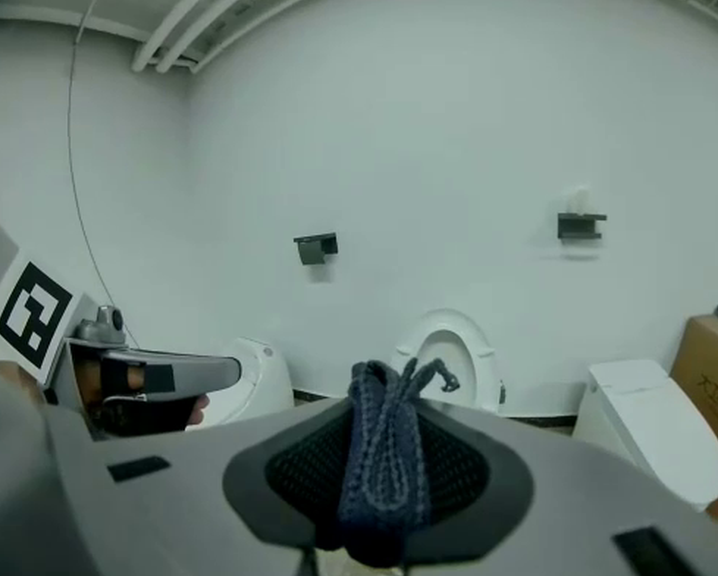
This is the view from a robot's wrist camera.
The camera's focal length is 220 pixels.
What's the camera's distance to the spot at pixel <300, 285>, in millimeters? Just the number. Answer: 1218
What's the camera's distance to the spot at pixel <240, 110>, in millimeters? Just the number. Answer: 1084
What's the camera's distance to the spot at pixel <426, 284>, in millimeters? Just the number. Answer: 942
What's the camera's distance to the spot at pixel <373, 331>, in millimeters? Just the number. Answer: 1111
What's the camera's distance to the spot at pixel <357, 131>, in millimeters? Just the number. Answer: 878
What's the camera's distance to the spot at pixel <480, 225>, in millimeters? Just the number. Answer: 791
